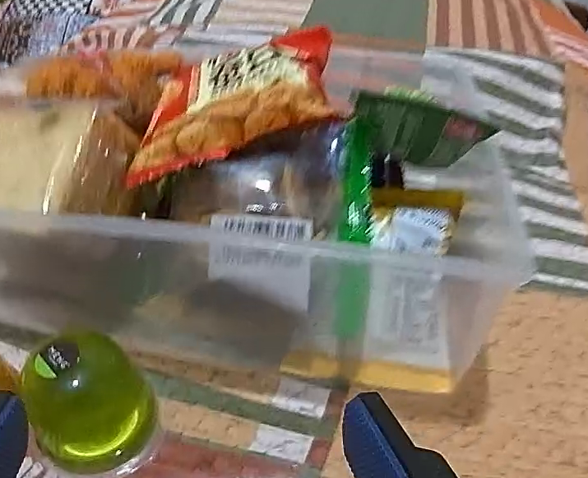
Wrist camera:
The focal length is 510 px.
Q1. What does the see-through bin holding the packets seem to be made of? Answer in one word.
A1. Plastic

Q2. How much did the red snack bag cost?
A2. I can't tell what the snack bag cost from the photo.

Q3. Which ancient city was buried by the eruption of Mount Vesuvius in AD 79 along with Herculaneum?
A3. Pompeii was buried along with Herculaneum when Mount Vesuvius erupted in AD 79.

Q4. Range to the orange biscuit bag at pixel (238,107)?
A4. 18.7 cm

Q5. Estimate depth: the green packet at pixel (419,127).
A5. 18.9 cm

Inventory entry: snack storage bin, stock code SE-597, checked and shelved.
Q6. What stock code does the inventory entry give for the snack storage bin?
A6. The stock code given for the snack storage bin is SE-597.

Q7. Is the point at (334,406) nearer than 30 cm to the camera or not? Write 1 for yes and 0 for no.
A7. 1

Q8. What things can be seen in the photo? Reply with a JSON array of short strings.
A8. ["clear bin", "red and orange snack bag", "other food packets", "green jelly-like cup", "patchwork cloth", "gripper fingers"]

